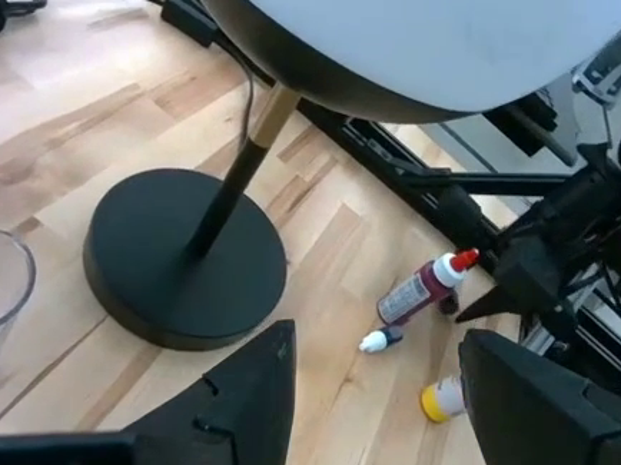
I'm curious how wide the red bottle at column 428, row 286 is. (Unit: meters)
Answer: 0.032
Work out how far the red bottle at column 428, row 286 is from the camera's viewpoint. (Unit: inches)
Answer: 16.3
